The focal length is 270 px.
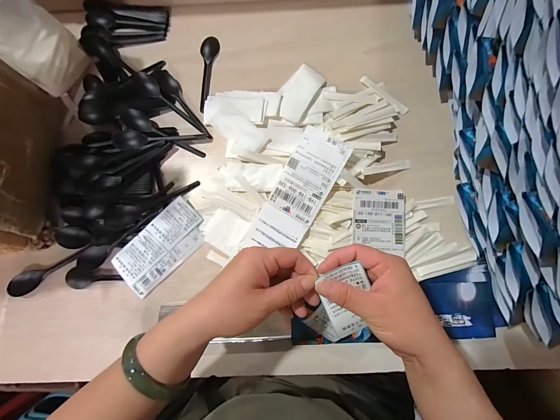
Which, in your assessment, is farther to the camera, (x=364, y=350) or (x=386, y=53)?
(x=386, y=53)

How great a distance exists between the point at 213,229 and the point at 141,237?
0.111m

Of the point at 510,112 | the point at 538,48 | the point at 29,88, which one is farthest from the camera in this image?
the point at 29,88

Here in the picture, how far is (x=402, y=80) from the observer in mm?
425

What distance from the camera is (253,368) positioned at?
0.381 meters

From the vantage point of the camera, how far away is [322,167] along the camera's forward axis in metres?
0.382

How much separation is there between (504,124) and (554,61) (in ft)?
0.232

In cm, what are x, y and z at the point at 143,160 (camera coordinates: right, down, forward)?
(-21.7, -8.0, 43.0)

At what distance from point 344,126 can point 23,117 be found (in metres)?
0.460

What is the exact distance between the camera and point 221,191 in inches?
16.64

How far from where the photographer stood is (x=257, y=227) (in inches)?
15.68

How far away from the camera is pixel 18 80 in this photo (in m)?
0.385

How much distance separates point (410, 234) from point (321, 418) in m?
0.253

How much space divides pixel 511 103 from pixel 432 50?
15.0cm

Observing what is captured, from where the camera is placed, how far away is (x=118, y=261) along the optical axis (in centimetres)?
41.0

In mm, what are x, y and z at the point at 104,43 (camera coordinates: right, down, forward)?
(-308, -294, 468)

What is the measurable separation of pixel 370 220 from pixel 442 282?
13.4 cm

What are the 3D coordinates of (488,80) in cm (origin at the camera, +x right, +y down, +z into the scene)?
(25.4, -15.8, 31.1)

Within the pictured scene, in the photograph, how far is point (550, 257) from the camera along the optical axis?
26.2 centimetres

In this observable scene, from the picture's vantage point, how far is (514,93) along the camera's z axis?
0.291 m

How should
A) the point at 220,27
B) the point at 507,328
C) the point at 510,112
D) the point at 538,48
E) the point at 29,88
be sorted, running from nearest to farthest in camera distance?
the point at 538,48 < the point at 510,112 < the point at 507,328 < the point at 29,88 < the point at 220,27

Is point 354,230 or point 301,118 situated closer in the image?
point 354,230

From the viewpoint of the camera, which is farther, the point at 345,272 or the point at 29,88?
the point at 29,88
